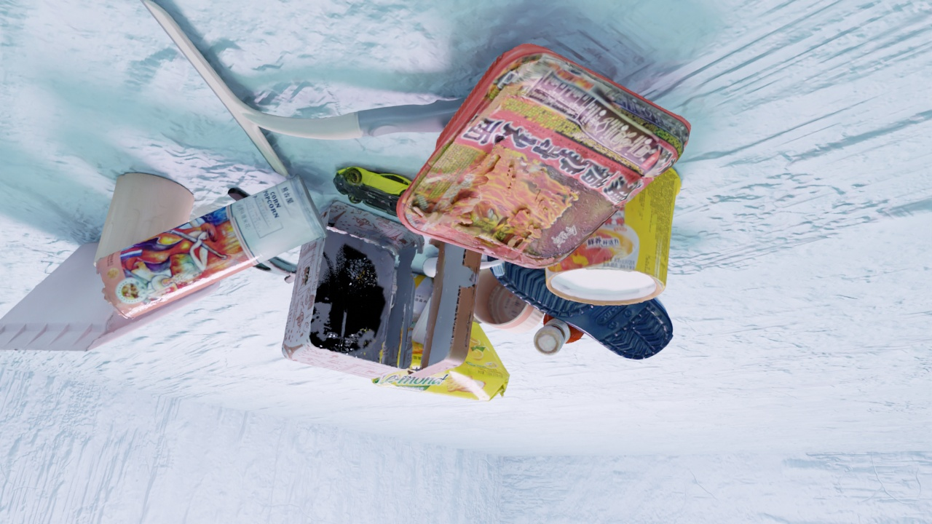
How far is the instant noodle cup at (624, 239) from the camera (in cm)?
63.7
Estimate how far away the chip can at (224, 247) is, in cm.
68.2
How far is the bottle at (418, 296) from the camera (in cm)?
94.6
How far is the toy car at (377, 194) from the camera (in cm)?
68.1
